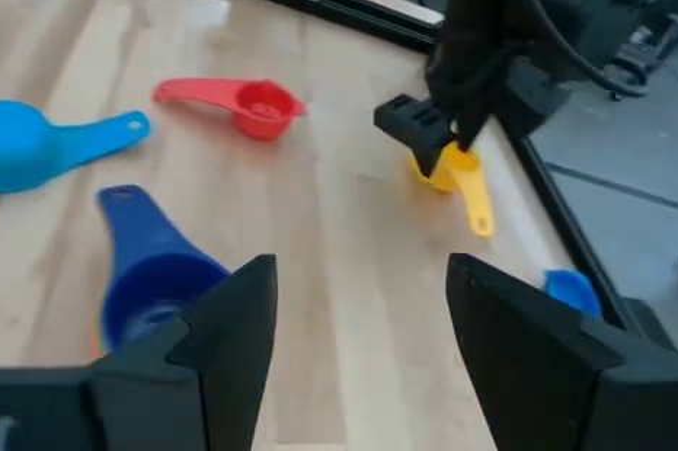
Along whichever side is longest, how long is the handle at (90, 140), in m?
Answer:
0.063
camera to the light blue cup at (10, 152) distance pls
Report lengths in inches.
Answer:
11.7
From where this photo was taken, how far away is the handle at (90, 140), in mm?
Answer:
353
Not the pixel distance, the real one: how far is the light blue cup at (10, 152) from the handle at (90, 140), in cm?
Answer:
6.2
